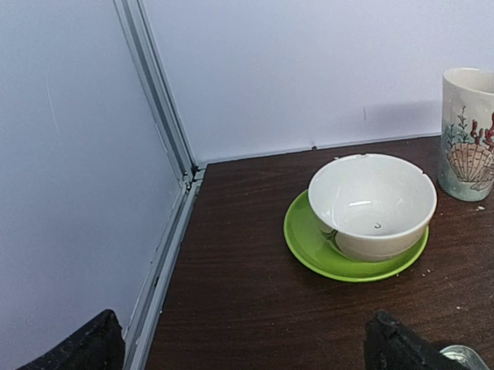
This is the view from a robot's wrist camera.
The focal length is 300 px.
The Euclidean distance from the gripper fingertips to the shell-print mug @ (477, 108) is 28.7 centimetres.
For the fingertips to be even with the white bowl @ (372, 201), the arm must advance 19.4 centimetres.
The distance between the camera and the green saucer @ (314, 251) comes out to 27.7 centimetres.
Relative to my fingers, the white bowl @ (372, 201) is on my right.
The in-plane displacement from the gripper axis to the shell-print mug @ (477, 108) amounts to 22.7 centimetres to the right and 6.0 centimetres up.
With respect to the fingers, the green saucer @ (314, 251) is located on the right.
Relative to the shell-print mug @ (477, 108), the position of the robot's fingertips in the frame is lower.
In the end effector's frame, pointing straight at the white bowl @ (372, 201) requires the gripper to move down.
